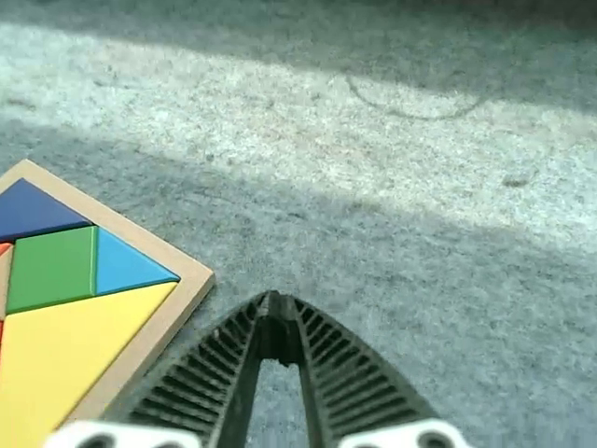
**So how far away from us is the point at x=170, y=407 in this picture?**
About 8.1 cm.

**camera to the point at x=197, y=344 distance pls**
About 10.0 cm.

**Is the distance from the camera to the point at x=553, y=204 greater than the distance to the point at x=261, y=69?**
No.

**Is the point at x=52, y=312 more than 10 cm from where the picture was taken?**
Yes.

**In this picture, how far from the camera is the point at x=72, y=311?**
About 17.4 cm.

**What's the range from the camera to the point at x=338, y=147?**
About 24.1 cm.

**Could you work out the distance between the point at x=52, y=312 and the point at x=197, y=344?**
About 10.8 cm.

